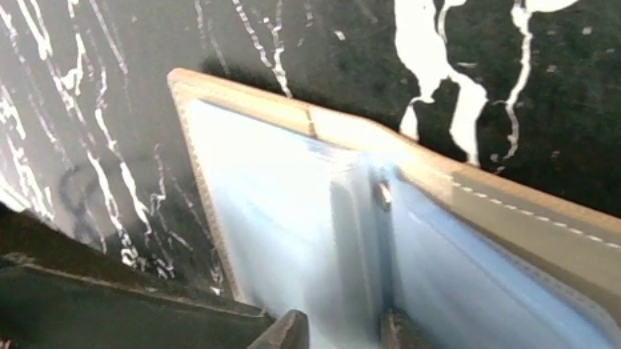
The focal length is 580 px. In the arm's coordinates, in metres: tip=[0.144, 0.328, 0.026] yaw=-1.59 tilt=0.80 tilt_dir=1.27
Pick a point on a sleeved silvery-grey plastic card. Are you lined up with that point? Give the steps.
Sleeved silvery-grey plastic card: at (572, 307)
Where the gripper would land if lowered vertically: (359, 308)
Error right in the picture ≈ 0.051 m
Error up in the picture ≈ 0.032 m
Picture right, in the arm's axes = (cos(yaw), sin(yaw)) = (cos(-1.59), sin(-1.59)) = (-0.019, -1.000)
Picture up, in the arm's axes = (-sin(yaw), cos(yaw)) = (1.000, -0.019)
Move = error right × picture right + error up × picture up = 0.051 × (-0.019, -1.000) + 0.032 × (1.000, -0.019) = (0.031, -0.052) m
New position = tip + move = (0.144, 0.328) + (0.031, -0.052) = (0.175, 0.276) m
Distance to move = √(0.031² + (-0.052)²) = 0.061 m
Lined up (within 0.02 m)? 0.061 ≥ 0.02, so no
